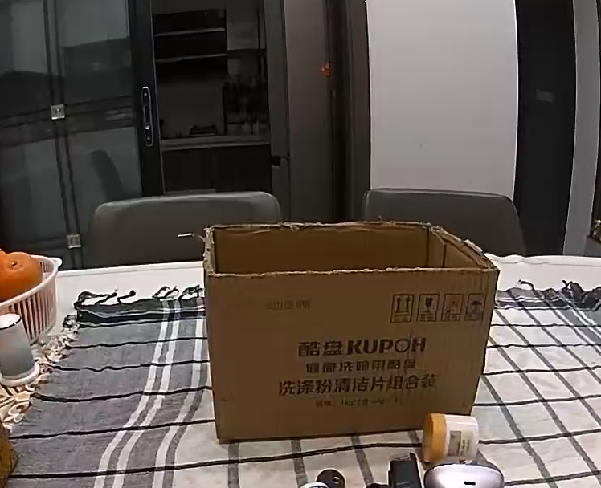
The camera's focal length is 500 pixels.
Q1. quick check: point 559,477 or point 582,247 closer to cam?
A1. Point 559,477

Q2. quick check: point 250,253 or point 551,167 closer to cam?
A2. Point 250,253

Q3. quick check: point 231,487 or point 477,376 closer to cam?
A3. Point 231,487

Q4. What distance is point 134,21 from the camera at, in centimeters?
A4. 155.1 cm

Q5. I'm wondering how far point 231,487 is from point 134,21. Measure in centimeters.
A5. 164.5 cm

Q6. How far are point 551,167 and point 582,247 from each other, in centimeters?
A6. 61.2 cm

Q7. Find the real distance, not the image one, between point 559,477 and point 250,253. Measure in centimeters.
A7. 35.7 cm

